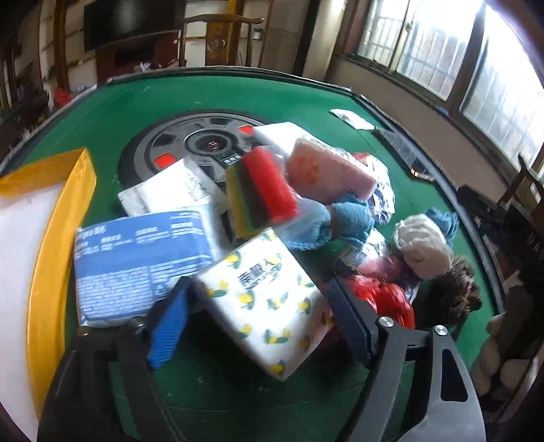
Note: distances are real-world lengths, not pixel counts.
The straight-line distance between the spot at (213,374) and the spot at (217,220) is 11.3 cm.
From the spot at (149,342) to the spot at (204,391) it is 6.4 cm.
Seen from the camera, the spot at (142,256) lies at a depth of 11.7 cm.
